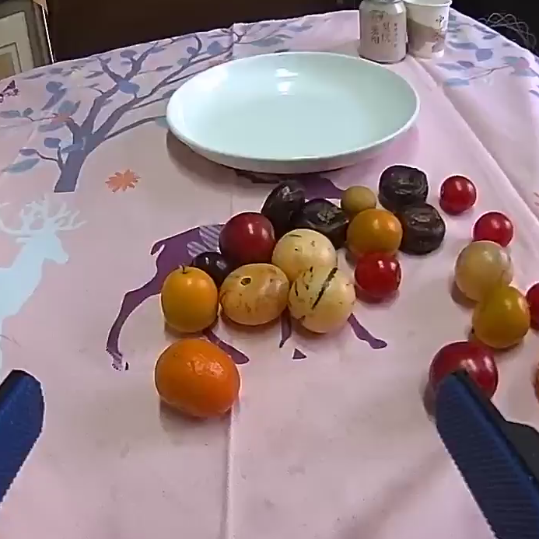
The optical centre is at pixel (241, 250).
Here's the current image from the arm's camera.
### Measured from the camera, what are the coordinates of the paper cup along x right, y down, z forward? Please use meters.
(0.249, -0.313, 0.552)

